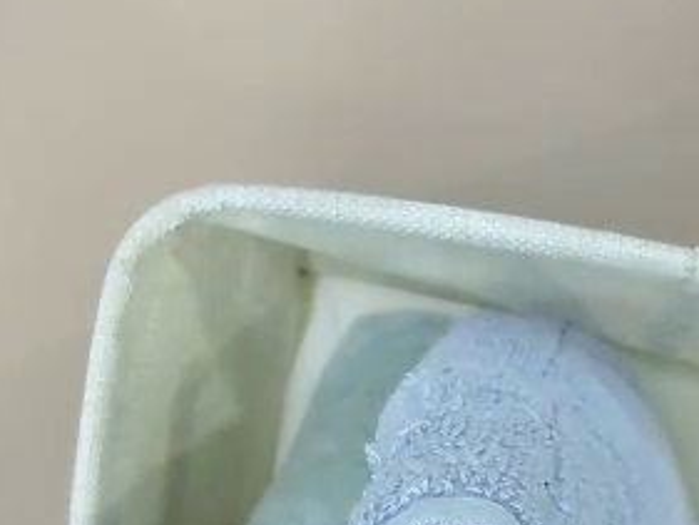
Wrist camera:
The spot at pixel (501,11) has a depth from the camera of 35 centimeters.
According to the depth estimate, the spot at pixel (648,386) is 31 centimeters from the camera.
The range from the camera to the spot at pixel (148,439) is 24 centimeters.
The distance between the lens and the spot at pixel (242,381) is 30 centimeters.
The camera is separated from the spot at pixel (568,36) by 34 centimeters.
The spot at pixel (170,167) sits 37 centimeters from the camera.
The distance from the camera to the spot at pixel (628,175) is 33 centimeters.
